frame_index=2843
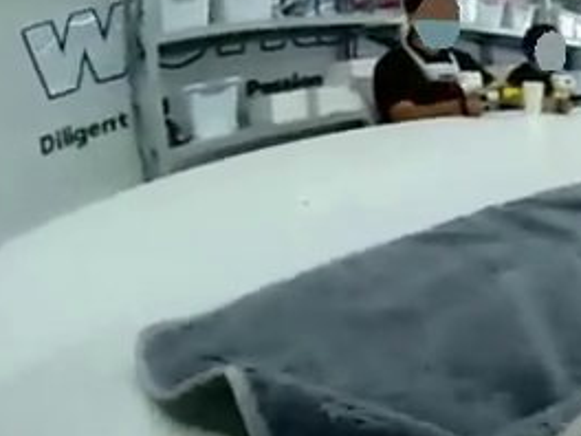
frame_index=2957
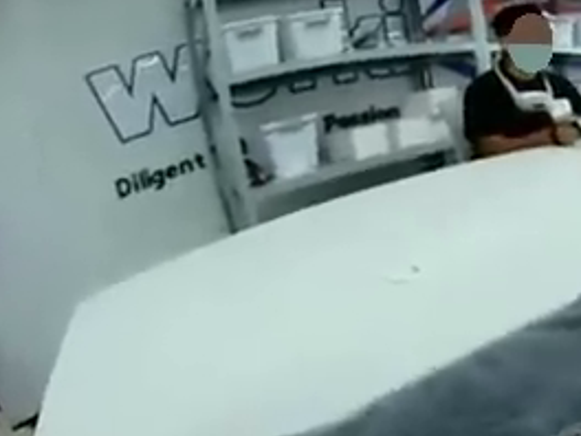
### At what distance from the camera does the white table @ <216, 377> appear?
0.418m.

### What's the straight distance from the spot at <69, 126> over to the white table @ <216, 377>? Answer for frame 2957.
2.415m.

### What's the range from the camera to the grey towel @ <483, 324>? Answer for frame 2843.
0.250m.

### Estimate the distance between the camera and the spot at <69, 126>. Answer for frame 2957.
2.394m.

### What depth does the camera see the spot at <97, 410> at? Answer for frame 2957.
0.433m.

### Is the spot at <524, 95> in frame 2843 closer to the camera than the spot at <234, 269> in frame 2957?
No.

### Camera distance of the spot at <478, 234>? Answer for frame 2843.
0.384m.

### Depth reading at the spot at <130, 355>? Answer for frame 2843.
0.322m.

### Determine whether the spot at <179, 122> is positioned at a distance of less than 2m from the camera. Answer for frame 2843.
No.

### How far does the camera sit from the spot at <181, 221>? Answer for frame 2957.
2.695m.

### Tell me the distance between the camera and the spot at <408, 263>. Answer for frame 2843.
0.355m.

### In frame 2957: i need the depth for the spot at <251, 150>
2.789m.

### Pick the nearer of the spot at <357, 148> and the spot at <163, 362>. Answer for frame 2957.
The spot at <163, 362>.

